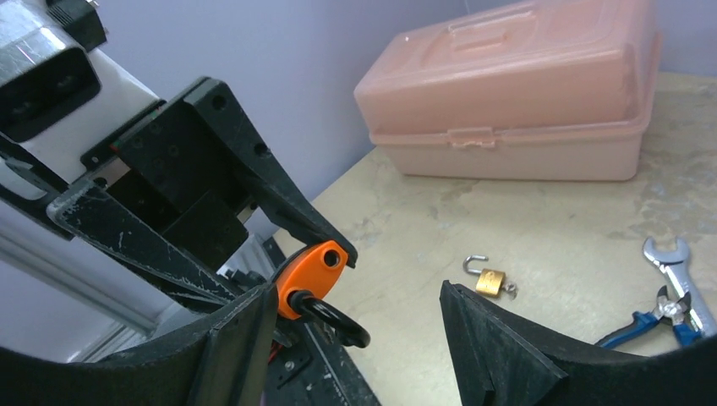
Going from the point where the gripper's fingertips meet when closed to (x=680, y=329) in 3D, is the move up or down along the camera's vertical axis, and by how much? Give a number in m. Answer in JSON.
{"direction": "down", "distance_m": 0.094}

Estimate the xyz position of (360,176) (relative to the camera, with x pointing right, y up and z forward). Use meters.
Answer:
(-0.010, 0.071, 0.826)

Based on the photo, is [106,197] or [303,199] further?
[303,199]

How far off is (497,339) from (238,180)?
0.593 ft

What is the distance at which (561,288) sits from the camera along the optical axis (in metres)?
0.462

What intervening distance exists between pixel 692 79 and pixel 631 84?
11.31 inches

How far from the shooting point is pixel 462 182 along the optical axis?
0.664 m

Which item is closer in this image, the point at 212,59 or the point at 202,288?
the point at 202,288

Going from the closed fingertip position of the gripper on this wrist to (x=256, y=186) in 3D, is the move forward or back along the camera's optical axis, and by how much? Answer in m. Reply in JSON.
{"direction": "forward", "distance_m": 0.056}

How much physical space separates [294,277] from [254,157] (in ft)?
0.229

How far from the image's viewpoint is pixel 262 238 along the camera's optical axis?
2.835 ft

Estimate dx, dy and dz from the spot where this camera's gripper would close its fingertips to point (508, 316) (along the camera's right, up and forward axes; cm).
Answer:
(3.7, -0.1, -5.8)

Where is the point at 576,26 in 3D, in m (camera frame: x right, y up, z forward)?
(0.257, 0.221, 0.443)

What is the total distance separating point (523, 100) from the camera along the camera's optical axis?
0.477 metres

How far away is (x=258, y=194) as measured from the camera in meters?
0.212

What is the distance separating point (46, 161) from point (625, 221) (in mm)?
582

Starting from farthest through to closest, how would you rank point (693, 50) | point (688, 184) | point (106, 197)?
1. point (693, 50)
2. point (688, 184)
3. point (106, 197)

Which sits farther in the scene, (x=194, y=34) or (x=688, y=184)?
(x=194, y=34)

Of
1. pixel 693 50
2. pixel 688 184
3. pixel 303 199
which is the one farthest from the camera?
pixel 693 50

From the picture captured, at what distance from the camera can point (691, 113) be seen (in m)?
0.537

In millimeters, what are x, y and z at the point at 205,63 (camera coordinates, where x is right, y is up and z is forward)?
(-290, 261, 660)

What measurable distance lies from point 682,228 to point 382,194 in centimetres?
47.0

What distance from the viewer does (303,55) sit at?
0.741 meters

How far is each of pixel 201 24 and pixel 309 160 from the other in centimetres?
33.5

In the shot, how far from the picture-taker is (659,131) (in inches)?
21.36

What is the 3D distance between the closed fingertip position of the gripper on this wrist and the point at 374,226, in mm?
552

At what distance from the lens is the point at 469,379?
0.109 metres
